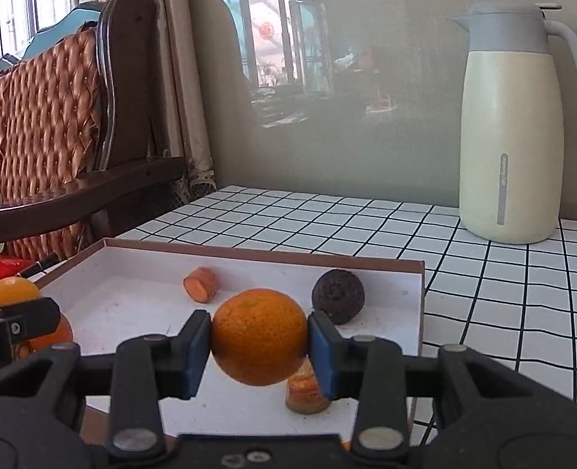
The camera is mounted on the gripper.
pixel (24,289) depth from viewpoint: 18.2cm.
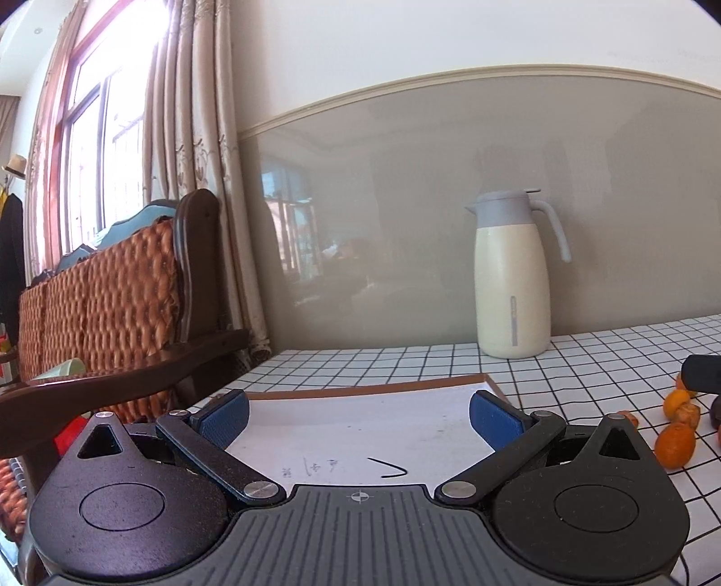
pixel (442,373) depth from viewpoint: 50.6cm.
